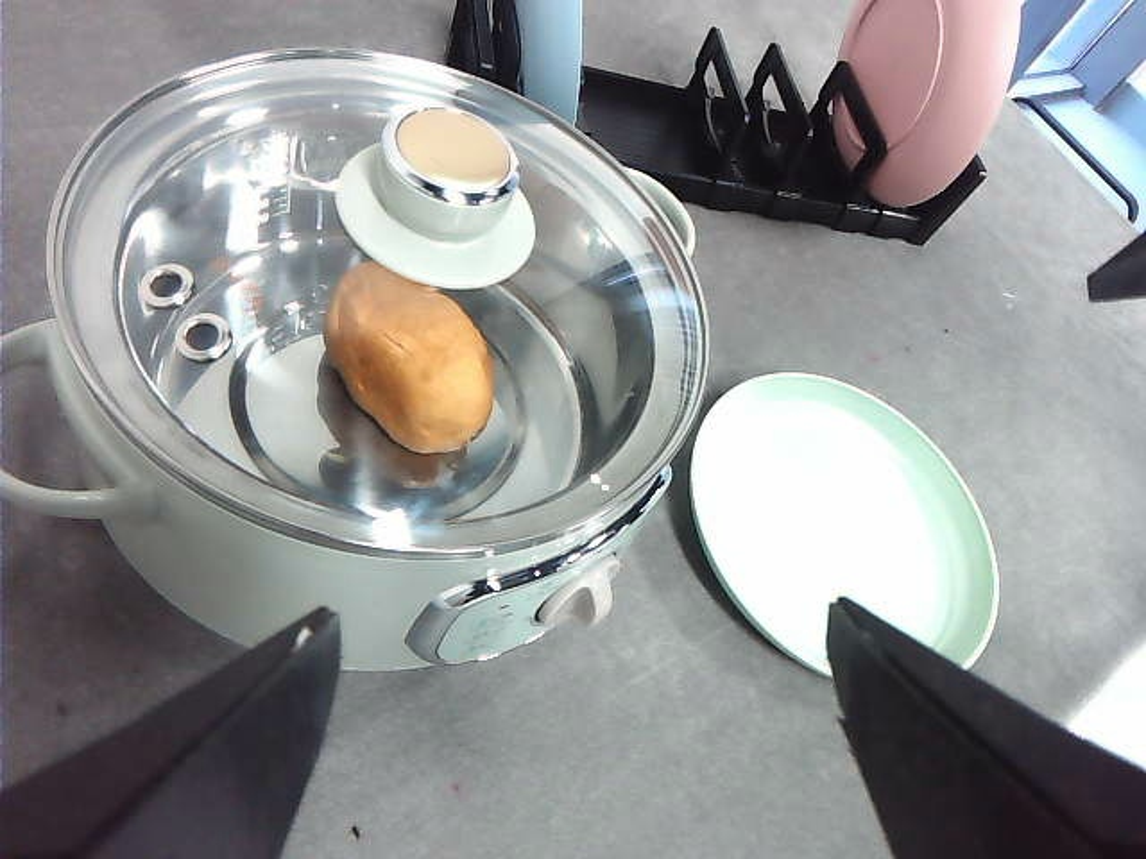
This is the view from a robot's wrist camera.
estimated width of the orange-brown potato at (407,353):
9 cm
